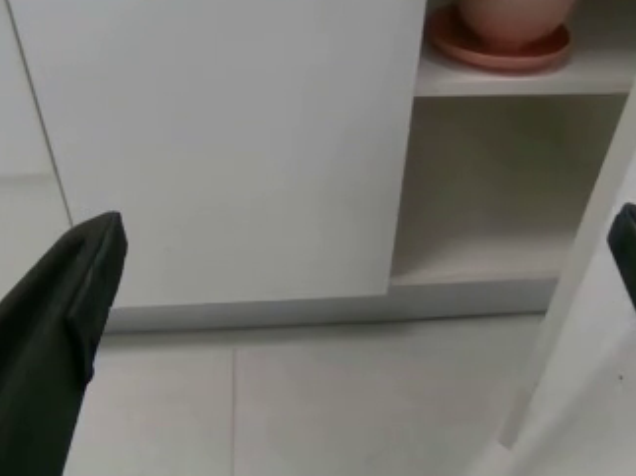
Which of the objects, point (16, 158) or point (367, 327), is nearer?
point (16, 158)

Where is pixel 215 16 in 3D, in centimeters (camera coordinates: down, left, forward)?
(-20.9, 9.6, 62.6)

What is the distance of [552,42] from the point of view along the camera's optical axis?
76.4 centimetres

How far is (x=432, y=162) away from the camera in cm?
105.5

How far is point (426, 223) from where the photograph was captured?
0.96 m

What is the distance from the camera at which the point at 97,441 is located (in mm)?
814

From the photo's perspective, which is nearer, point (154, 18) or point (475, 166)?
point (154, 18)

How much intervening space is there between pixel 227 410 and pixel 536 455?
1.333 ft

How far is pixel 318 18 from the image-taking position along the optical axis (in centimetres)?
62.9

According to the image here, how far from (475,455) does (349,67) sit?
503 millimetres

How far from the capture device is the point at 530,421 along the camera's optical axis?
0.85 meters

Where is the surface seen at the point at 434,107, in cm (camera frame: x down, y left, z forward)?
(-22.9, -20.7, 115.5)

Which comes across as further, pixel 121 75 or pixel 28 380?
pixel 121 75

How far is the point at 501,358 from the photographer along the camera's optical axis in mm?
918

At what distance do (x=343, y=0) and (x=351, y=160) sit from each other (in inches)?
6.95

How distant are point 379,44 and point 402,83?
4.9 centimetres

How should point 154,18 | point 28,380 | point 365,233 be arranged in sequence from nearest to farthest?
point 28,380 < point 154,18 < point 365,233

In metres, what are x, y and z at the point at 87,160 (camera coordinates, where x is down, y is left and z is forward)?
(-0.083, 0.250, 0.713)

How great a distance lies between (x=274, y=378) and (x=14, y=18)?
0.53m

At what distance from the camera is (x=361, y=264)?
820 millimetres

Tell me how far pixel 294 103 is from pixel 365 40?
3.77 inches

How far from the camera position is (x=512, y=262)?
914 mm

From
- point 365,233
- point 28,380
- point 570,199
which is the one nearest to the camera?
point 28,380
